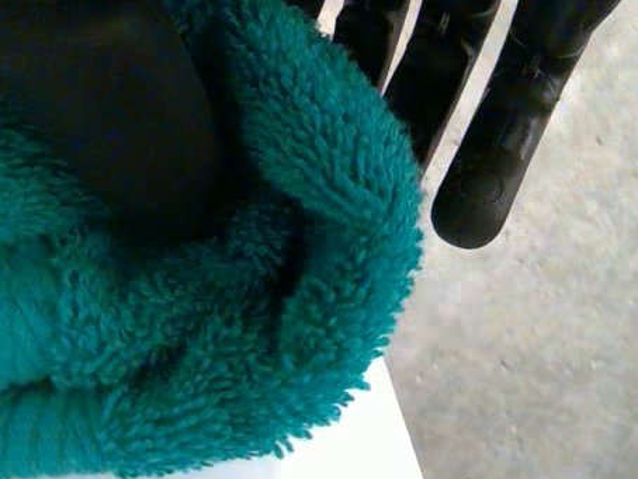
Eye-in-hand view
> Of the point at x=576, y=152 and the point at x=464, y=436, which lies nearer to the camera?
The point at x=576, y=152
> Find which of the point at x=626, y=445 and the point at x=589, y=79 lies farther from the camera.
The point at x=626, y=445
> Estimate how far from the lens the point at x=420, y=295 is. (Unit: centimeters)
59.1 cm
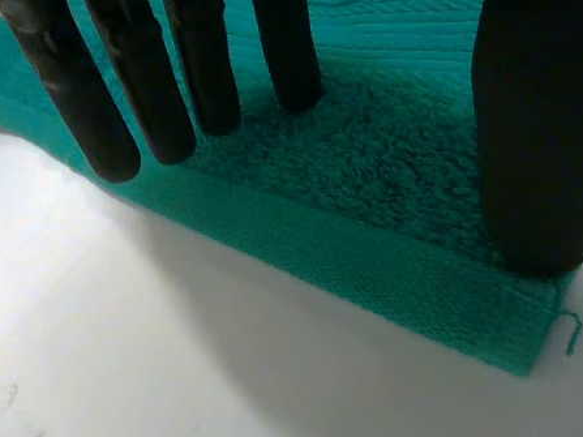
> Of the point at x=356, y=324 and the towel @ x=373, y=155, which lies nearer to the camera?
The point at x=356, y=324
> Find which of the point at x=446, y=189 and the point at x=292, y=157 lies farther from the camera.
The point at x=292, y=157
> Estimate how far from the lens the point at x=138, y=338 is. (Unit: centimeters)
14.2 cm
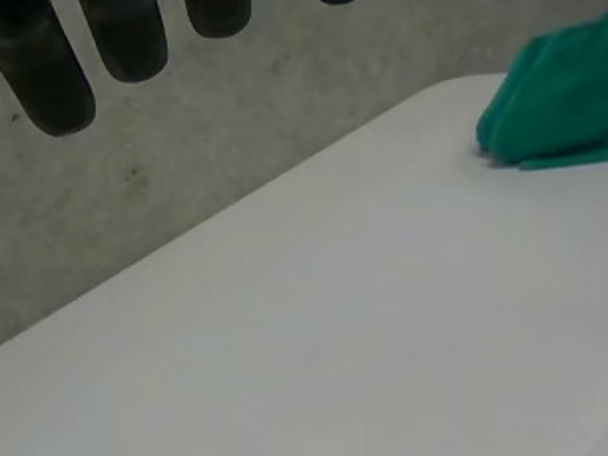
> Of the point at x=509, y=345 and the point at x=513, y=172, which lies nearer to the camera?
The point at x=509, y=345
> Find which of the point at x=80, y=162 and the point at x=192, y=331 lies farther from the camera.
The point at x=80, y=162
> Estimate how far from the lens the point at x=208, y=397 is. (Unit: centimeters)
47.8 cm
